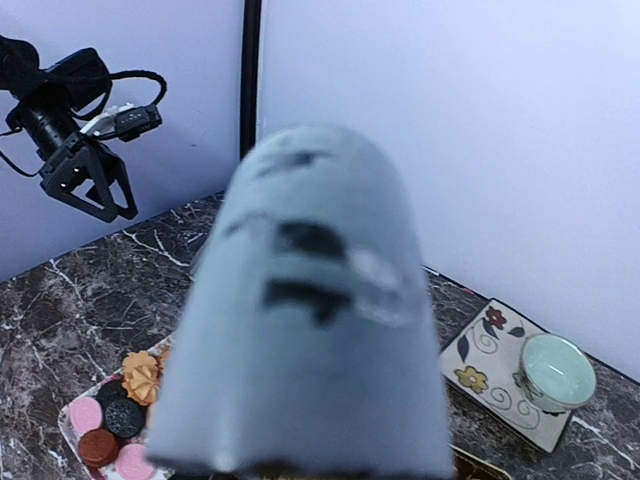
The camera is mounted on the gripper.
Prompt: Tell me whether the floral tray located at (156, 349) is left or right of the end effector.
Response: left

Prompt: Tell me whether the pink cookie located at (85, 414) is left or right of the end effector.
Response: left

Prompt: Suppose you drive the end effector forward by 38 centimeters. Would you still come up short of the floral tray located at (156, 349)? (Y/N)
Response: N

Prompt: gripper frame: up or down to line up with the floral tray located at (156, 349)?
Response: down

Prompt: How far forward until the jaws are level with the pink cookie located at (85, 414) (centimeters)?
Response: 11.3

